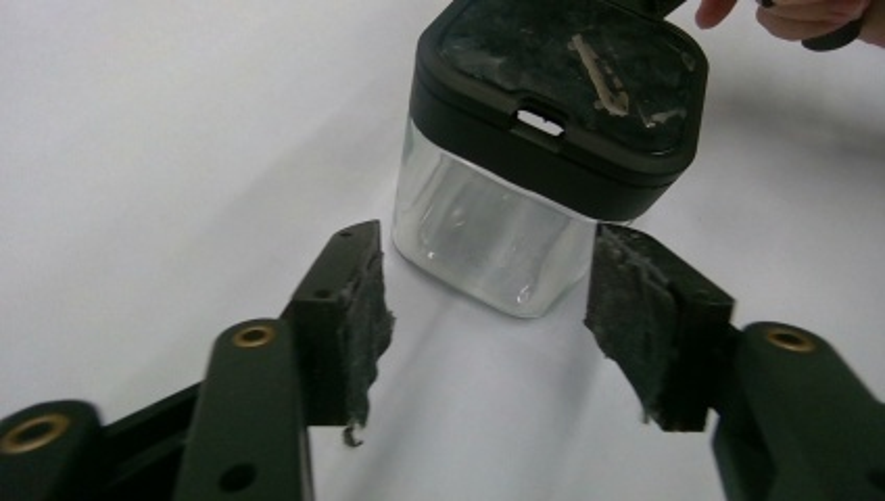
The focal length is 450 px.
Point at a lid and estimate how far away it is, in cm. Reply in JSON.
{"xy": [558, 86], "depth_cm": 11.1}
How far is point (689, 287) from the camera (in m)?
0.08
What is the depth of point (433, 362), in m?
0.16
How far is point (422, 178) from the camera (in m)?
0.14
